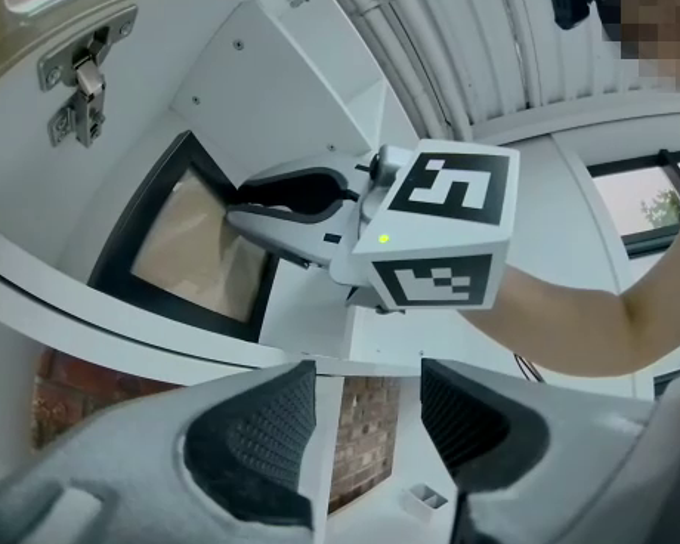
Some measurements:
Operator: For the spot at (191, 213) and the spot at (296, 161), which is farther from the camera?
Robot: the spot at (296, 161)
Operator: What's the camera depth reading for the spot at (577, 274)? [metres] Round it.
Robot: about 0.71 meters
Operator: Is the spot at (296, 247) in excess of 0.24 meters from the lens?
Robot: no
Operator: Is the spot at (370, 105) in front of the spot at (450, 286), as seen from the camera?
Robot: no
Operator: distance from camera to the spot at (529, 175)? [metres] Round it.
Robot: about 0.98 meters
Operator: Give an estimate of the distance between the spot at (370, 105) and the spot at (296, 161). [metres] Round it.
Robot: about 0.36 meters
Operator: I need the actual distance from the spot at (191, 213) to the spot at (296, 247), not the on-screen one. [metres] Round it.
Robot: about 0.08 meters
